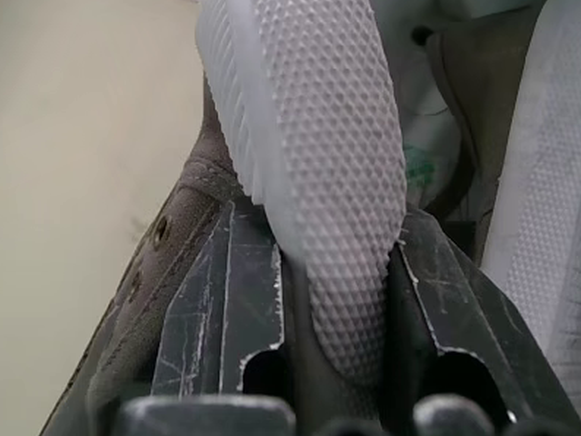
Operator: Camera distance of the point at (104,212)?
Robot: 10.1 inches
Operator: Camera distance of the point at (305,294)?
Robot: 2.8 inches
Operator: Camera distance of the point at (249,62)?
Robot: 2.9 inches
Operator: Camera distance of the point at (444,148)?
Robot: 8.3 inches
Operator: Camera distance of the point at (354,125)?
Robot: 2.8 inches
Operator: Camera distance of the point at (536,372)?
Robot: 2.5 inches
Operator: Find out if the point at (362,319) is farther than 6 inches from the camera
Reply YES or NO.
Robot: NO
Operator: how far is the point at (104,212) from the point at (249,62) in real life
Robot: 7.8 inches
